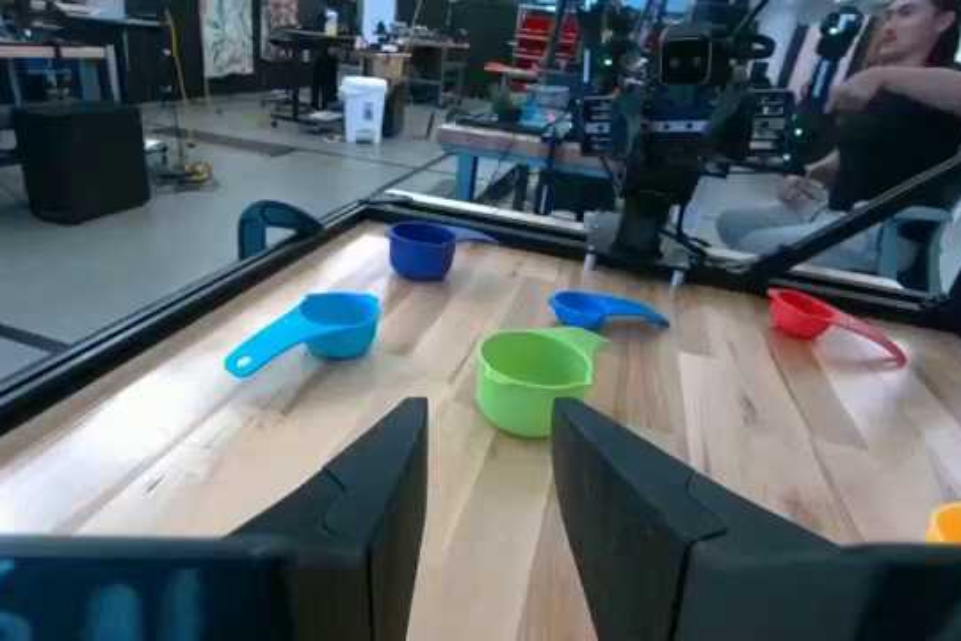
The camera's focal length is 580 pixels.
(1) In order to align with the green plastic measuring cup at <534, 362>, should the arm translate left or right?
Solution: Right.
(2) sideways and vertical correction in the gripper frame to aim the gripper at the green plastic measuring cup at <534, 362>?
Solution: Right: 5.7 centimetres, down: 12.0 centimetres.
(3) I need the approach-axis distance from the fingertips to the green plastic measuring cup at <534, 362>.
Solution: Around 30.5 centimetres.
